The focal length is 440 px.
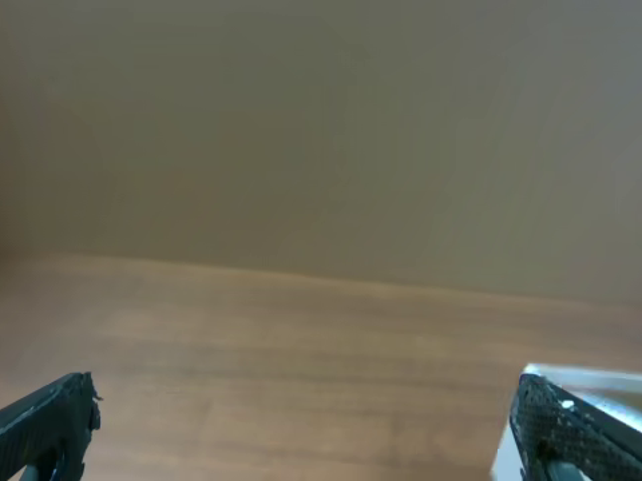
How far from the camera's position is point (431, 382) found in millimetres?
449

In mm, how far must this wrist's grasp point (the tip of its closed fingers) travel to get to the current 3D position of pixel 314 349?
396

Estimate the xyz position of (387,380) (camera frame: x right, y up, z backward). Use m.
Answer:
(0.067, -0.143, -0.445)

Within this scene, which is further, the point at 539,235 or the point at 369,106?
the point at 539,235

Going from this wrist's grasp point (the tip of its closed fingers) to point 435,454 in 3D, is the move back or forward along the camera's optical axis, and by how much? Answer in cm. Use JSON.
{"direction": "forward", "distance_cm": 26.5}

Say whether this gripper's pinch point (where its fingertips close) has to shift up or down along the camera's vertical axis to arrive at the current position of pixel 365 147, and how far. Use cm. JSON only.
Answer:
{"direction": "up", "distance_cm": 15.8}

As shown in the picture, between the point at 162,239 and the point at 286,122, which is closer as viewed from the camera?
the point at 286,122

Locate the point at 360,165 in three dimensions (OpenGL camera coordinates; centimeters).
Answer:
(5.3, 10.2, -59.1)

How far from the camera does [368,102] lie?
560mm

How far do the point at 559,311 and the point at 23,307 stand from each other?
0.705 m

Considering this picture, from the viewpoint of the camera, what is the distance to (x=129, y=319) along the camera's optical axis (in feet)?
1.625

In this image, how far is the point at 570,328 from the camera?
0.588 m

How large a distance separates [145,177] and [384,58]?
0.359 meters

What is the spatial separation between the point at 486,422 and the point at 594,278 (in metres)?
0.369

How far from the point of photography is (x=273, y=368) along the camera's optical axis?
1.454 ft

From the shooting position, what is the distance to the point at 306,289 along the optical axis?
61.6cm

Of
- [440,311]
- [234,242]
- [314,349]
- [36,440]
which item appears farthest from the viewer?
[234,242]

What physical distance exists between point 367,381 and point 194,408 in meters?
0.169

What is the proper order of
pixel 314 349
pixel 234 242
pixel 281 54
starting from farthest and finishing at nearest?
pixel 234 242 > pixel 281 54 > pixel 314 349

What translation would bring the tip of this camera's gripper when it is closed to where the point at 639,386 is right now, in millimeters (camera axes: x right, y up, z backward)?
(234, -72, -223)

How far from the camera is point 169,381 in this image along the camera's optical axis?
406 mm

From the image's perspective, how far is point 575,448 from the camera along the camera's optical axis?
7.5 centimetres

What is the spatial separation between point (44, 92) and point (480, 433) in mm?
653

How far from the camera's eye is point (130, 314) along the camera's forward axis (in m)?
0.505

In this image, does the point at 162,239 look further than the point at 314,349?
Yes

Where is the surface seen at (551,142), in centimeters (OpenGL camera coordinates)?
(30.1, 12.9, -57.6)

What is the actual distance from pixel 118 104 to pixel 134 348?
12.81 inches
